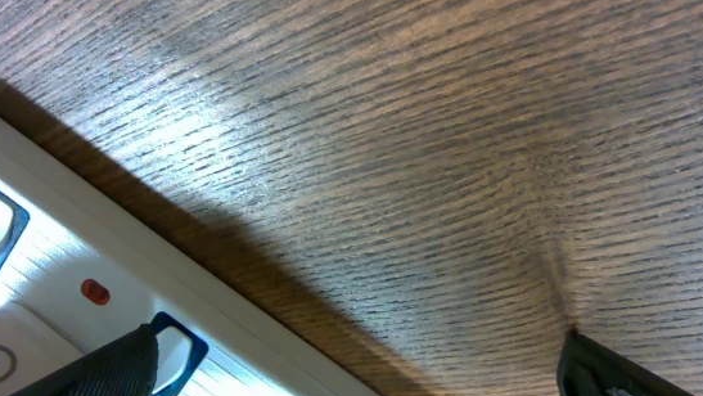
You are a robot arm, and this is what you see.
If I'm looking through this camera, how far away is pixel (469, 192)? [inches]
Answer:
3.5 inches
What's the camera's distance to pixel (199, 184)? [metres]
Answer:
0.108 metres
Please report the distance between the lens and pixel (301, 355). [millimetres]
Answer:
108 millimetres
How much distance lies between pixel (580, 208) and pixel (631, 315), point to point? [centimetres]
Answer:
2.8 centimetres
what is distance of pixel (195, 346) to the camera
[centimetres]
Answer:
10.0 centimetres
